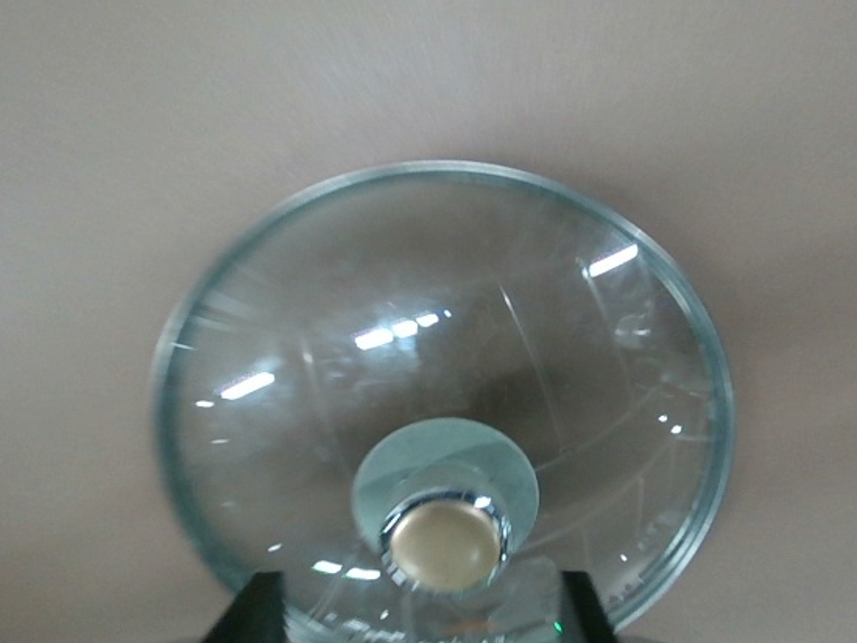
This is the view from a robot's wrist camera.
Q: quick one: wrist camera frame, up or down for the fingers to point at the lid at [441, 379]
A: up
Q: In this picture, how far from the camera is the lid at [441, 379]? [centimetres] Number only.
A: 25.5
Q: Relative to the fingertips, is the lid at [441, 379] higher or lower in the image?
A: higher
